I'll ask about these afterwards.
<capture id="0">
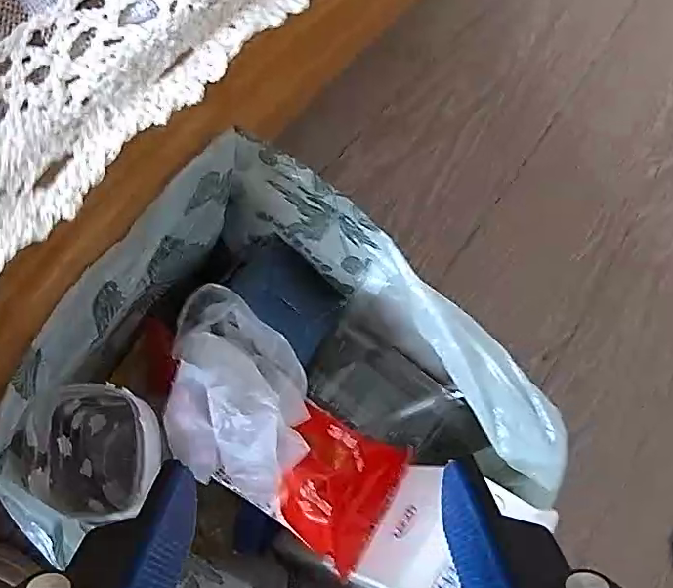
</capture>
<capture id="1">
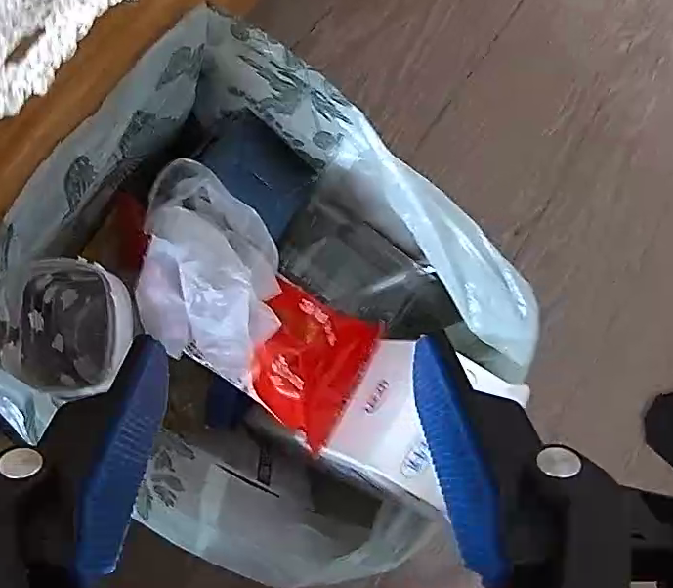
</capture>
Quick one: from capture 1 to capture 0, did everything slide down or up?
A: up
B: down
B: down

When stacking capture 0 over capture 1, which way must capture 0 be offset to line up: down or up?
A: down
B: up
B: up

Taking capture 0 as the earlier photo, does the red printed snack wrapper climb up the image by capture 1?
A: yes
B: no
A: yes

